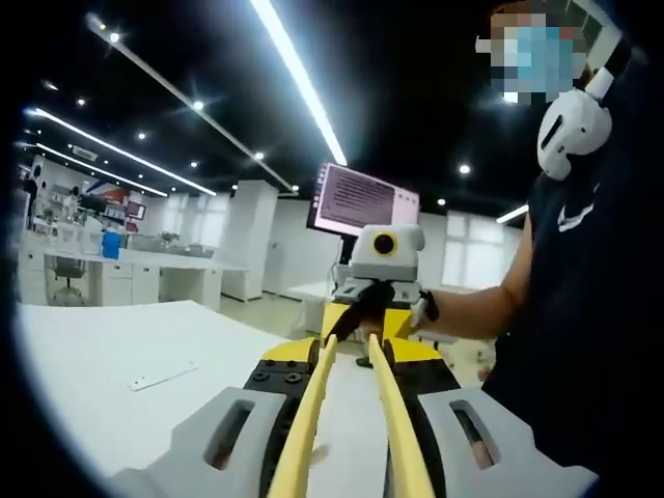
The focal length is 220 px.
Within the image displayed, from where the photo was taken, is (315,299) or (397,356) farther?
(315,299)

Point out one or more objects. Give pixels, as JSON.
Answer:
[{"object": "tabletop", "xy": [114, 363]}]

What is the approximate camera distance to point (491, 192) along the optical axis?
11.779 feet

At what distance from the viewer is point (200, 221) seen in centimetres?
479.9

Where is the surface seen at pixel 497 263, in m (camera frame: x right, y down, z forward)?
(3.427, 0.404, 4.208)

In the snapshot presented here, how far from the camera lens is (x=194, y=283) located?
8.298ft

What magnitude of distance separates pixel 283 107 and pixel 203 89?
1.19m

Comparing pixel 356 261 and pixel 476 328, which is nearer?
pixel 356 261

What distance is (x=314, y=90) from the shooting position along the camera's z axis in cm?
161.0

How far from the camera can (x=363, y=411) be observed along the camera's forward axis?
0.47m

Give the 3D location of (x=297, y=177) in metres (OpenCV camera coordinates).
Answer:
(-1.084, -1.421, 4.381)

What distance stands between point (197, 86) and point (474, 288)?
6.12 m

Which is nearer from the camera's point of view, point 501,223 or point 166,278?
point 166,278

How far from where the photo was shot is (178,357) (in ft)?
1.58

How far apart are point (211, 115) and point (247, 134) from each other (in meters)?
0.85

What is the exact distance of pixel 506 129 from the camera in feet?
6.41

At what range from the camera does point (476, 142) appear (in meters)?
2.43

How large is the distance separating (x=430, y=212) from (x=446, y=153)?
2.01m
